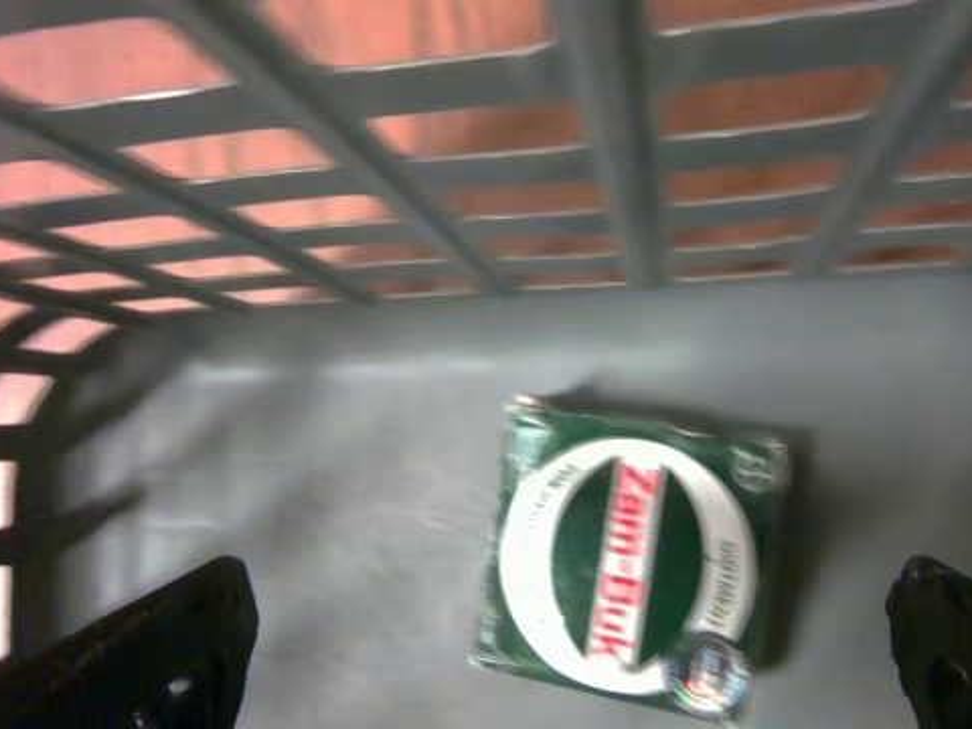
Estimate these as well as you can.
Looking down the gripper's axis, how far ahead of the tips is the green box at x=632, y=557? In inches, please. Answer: 1.6 inches
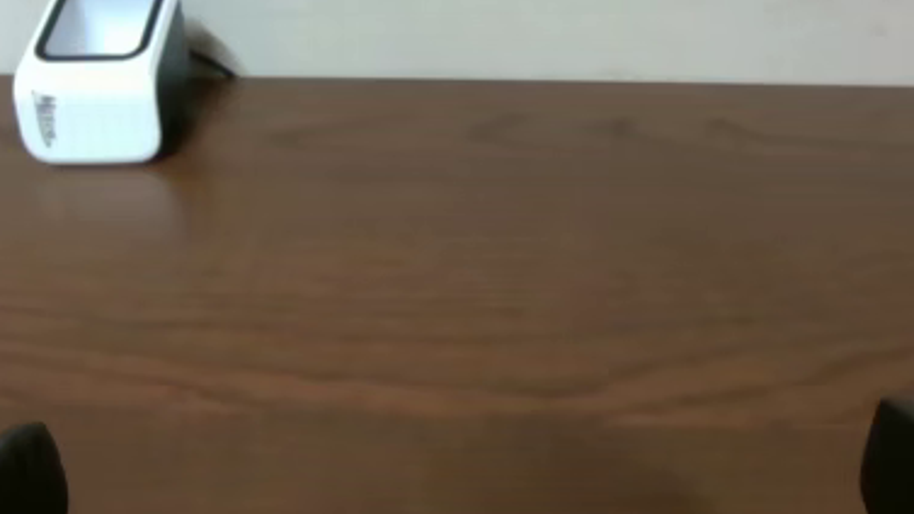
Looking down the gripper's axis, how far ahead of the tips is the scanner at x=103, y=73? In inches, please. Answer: 15.2 inches
